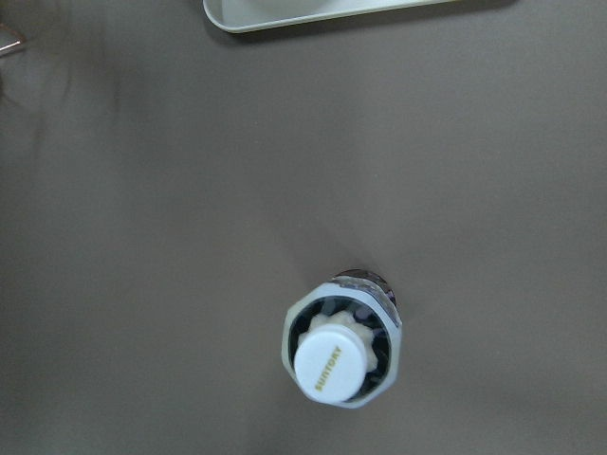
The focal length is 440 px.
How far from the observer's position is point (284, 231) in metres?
0.412

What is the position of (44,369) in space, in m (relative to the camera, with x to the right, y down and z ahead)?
(-0.267, 0.147, 0.449)

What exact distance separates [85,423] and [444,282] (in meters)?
0.375

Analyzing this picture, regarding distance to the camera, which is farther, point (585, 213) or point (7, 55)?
point (7, 55)

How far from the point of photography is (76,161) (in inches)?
17.99

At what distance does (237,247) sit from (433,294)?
18.5 centimetres

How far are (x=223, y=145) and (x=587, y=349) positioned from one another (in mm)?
367

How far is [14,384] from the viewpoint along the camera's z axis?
1.489 ft

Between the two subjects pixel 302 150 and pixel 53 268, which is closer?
pixel 302 150

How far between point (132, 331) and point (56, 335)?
0.086 m

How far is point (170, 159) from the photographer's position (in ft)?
1.435

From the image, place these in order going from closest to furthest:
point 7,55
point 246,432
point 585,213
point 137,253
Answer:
1. point 585,213
2. point 246,432
3. point 137,253
4. point 7,55

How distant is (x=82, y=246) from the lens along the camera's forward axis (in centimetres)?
45.0

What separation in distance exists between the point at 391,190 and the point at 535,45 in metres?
0.176

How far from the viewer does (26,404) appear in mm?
450

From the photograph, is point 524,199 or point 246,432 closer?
point 524,199

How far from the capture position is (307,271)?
405mm

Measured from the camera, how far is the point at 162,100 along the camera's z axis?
1.453 ft

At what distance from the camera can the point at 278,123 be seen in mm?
419

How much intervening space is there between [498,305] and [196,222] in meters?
0.285

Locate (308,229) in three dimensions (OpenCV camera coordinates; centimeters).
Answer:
(0.4, 0.3, 40.7)

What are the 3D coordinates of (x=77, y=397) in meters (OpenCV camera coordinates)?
(-0.229, 0.173, 0.440)

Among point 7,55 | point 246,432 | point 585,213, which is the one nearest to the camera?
point 585,213
